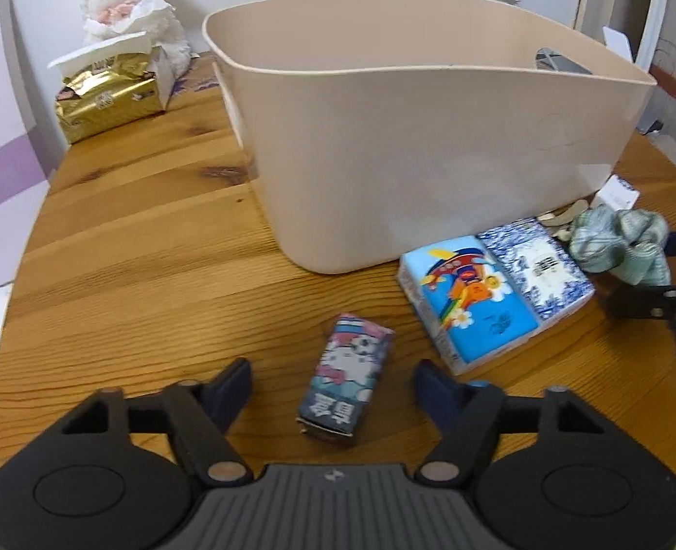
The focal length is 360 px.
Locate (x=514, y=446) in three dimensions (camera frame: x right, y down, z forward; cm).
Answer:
(7.8, 7.5, 13.4)

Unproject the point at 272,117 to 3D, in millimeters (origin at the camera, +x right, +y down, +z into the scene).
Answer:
(-22, -54, 115)

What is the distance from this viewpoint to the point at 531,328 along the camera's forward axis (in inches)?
6.10

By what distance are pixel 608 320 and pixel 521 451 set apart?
17.3cm

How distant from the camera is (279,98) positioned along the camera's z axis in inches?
4.20

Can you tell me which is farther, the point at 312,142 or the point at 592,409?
the point at 312,142

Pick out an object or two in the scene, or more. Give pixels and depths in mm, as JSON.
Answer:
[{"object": "blue cartoon tissue pack", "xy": [470, 298], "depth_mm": 163}, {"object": "small cartoon-cat tissue pack", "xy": [345, 374], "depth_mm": 141}, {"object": "white plush lamb", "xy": [135, 6], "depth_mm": 315}, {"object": "beige plastic bin", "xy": [432, 156], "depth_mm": 135}, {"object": "blue-and-white patterned pack", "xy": [542, 262], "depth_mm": 176}, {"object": "gold tissue packet", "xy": [109, 98], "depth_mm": 306}]

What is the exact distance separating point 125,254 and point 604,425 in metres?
0.26

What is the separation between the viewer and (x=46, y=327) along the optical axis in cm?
17.8

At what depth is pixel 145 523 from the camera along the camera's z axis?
0.136 feet

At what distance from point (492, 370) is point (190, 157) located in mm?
276

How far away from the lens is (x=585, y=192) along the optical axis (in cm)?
21.9

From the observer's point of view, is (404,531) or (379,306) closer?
(404,531)

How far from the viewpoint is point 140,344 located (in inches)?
6.84

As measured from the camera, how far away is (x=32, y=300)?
0.19 metres

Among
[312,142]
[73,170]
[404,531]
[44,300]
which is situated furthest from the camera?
[73,170]

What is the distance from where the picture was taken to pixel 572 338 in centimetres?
17.1

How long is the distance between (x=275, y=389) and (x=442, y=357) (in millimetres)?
79
